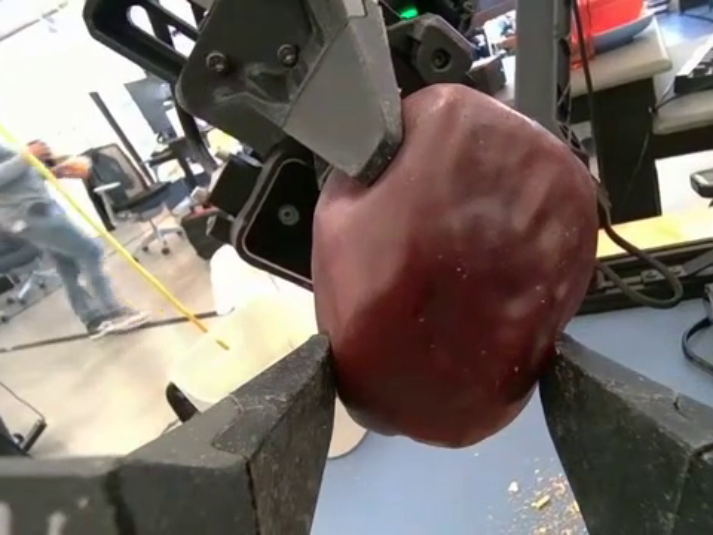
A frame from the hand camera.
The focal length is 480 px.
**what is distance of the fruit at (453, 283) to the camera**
about 0.092 m

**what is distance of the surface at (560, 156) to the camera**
about 0.092 m

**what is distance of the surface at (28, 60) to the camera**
about 4.887 m

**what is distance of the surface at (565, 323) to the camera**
about 0.099 m

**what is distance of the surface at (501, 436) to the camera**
about 0.355 m

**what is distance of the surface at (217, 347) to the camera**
about 0.517 m

